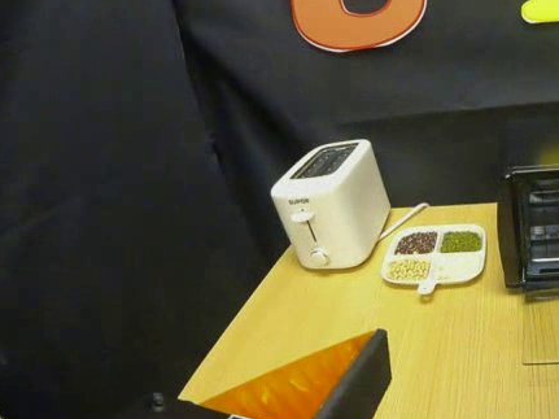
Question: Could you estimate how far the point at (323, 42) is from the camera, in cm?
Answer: Approx. 75.0 cm

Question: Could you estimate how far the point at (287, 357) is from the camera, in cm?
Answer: Approx. 52.4 cm

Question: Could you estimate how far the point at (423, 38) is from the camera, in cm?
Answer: Approx. 67.0 cm

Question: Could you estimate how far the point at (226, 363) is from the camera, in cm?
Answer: Approx. 55.0 cm

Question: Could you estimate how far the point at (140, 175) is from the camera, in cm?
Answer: Approx. 82.9 cm

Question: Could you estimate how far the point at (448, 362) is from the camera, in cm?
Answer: Approx. 42.0 cm

